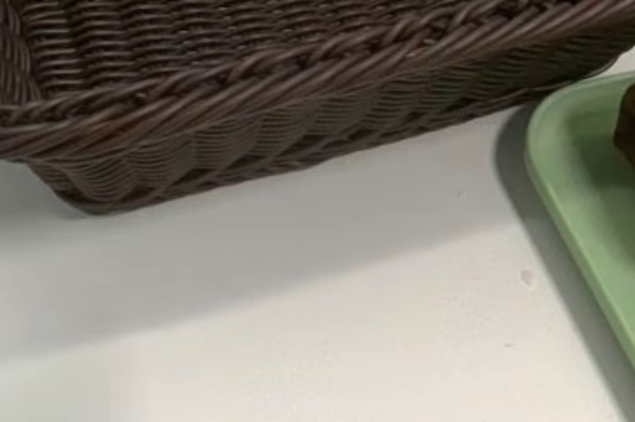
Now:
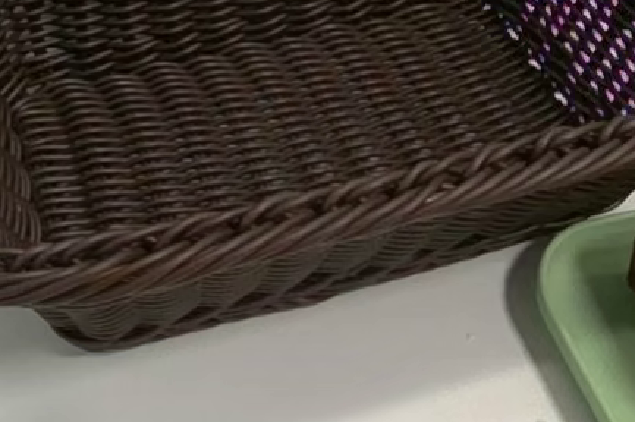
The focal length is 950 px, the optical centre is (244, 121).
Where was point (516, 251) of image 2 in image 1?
[506, 115]
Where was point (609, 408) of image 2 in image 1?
[591, 257]
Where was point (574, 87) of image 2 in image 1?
out of view
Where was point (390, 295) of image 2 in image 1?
[383, 157]
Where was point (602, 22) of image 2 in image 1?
out of view
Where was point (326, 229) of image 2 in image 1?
[310, 82]
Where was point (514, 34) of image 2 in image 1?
out of view
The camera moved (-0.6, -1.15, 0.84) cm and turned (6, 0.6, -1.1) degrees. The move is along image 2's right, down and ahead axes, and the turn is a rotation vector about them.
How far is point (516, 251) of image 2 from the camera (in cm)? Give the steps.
In image 1: (506, 115)
Lens distortion: small
With the camera's turn undone = (506, 115) rotated by (-6, -0.6, 1.1) degrees = (496, 220)
Disparity in y = 220 − 251 = -31 px
Pixels from centre = 220 − 121 = 99 px
Depth = (focal length × move down − pixels from centre × move ahead) ÷ disparity = (950 × (-1.15) − 99 × 0.84) ÷ (-31) = (-1092.5 − 83.16) ÷ (-31) = -1175.66 ÷ (-31) = 37.9 cm
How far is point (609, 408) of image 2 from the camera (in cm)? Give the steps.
In image 1: (591, 257)
Lens distortion: small
With the camera's turn undone = (591, 257) rotated by (-6, -0.6, 1.1) degrees = (583, 366)
Disparity in y = 366 − 408 = -42 px
Pixels from centre = 366 − 121 = 245 px
Depth = (focal length × move down − pixels from centre × move ahead) ÷ disparity = (950 × (-1.15) − 245 × 0.84) ÷ (-42) = (-1092.5 − 205.8) ÷ (-42) = -1298.3 ÷ (-42) = 30.9 cm
